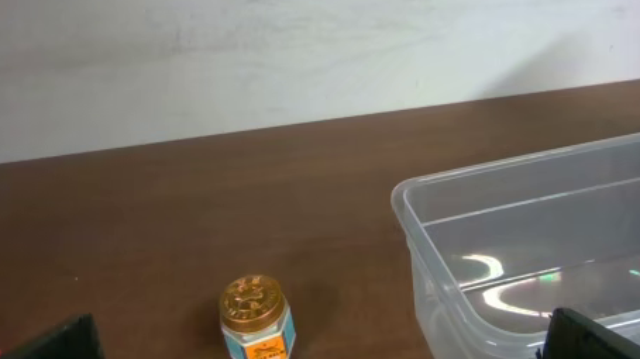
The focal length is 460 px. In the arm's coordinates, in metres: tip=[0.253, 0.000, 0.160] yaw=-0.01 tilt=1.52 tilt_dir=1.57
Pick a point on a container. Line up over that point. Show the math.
Container: pixel (599, 227)
Going straight down, the gripper lands: below the image
Offset right in the image ≈ 0.180 m
Offset up in the image ≈ 0.198 m
Image right, in the arm's axes = (cos(yaw), sin(yaw)) = (cos(-0.01), sin(-0.01)) = (1.000, -0.010)
Image up, in the arm's axes = (-sin(yaw), cos(yaw)) = (0.010, 1.000)
Move = offset right × image right + offset up × image up = 0.180 × (1.000, -0.010) + 0.198 × (0.010, 1.000) = (0.182, 0.196) m
New position = tip + move = (0.253, 0.000) + (0.182, 0.196) = (0.435, 0.196) m
Length of the move = √(0.182² + 0.196²) = 0.267 m
Already lined up (within 0.02 m)? 0.267 ≥ 0.02, so no
